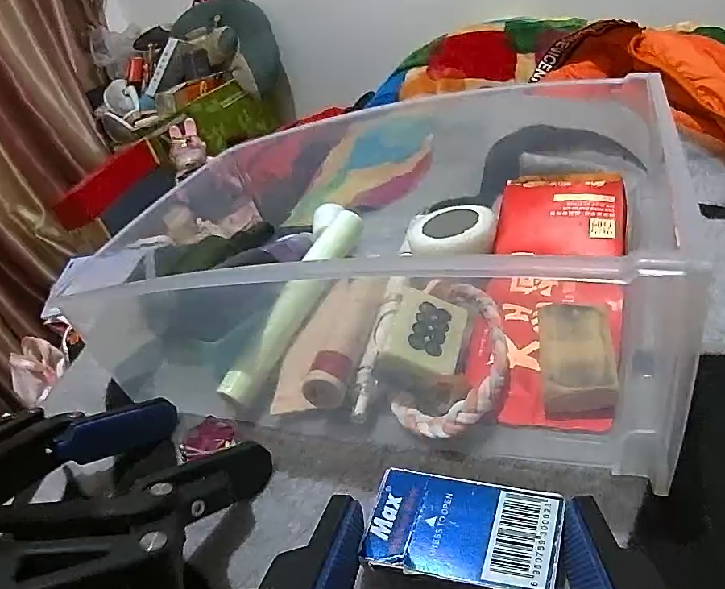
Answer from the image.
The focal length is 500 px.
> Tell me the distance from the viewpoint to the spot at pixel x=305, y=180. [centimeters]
29.9 cm.
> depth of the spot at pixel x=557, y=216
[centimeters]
Around 19.6 cm.
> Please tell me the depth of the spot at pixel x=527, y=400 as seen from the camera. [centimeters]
The camera is 11.7 cm from the spot at pixel x=527, y=400.
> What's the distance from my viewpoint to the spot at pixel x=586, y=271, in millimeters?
It's roughly 85 mm from the lens.
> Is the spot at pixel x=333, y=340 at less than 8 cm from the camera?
no
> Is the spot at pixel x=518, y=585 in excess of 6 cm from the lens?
yes
